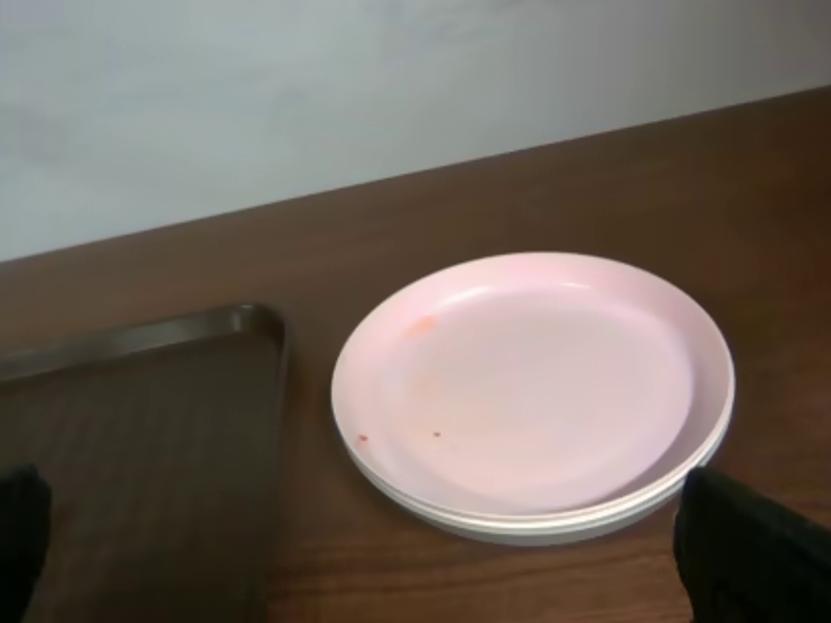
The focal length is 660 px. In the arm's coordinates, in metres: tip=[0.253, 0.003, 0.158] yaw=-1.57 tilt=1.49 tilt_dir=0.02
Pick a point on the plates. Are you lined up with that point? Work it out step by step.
Plates: at (526, 391)
Going straight down, the gripper lands: below the image
Gap right in the image ≈ 0.047 m
Gap up in the image ≈ 0.190 m
Image right, in the arm's axes = (cos(yaw), sin(yaw)) = (cos(-1.57), sin(-1.57)) = (0.001, -1.000)
Image up, in the arm's axes = (-sin(yaw), cos(yaw)) = (1.000, 0.001)
Move = gap right × image right + gap up × image up = 0.047 × (0.001, -1.000) + 0.190 × (1.000, 0.001) = (0.190, -0.047) m
New position = tip + move = (0.253, 0.003) + (0.190, -0.047) = (0.443, -0.044) m
Length of the move = √(0.190² + (-0.047)²) = 0.196 m
Lined up (within 0.02 m)? 0.196 ≥ 0.02, so no
